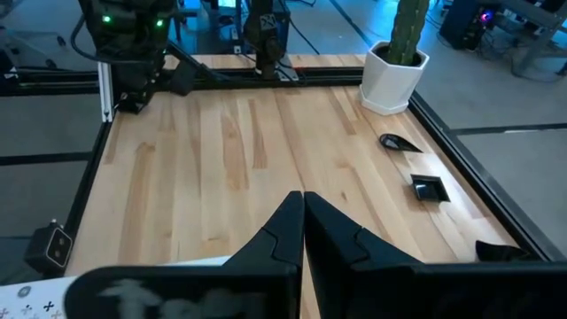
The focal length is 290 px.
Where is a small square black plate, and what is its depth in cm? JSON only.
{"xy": [428, 186], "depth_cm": 56.5}
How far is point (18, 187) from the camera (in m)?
0.49
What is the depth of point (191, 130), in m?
0.63
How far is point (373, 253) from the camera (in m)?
0.06
